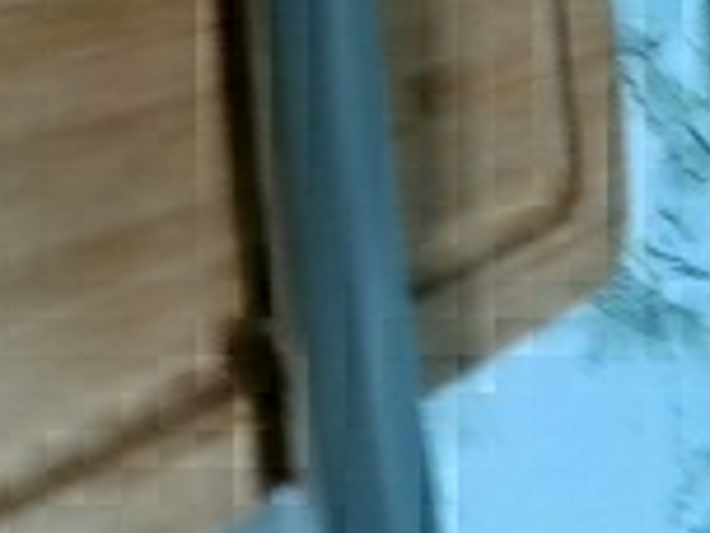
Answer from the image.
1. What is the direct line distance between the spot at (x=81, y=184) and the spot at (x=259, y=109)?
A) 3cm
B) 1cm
A) 3cm
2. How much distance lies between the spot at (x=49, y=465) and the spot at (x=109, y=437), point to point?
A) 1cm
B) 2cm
A) 1cm
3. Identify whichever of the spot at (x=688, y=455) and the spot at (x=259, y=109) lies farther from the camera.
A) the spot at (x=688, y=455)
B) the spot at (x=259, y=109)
A) the spot at (x=688, y=455)
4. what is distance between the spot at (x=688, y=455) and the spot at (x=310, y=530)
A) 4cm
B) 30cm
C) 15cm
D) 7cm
C) 15cm
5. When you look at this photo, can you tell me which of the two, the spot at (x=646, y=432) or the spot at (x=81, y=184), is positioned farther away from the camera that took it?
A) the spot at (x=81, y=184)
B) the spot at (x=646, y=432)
B) the spot at (x=646, y=432)
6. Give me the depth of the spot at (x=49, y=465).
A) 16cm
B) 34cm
A) 16cm
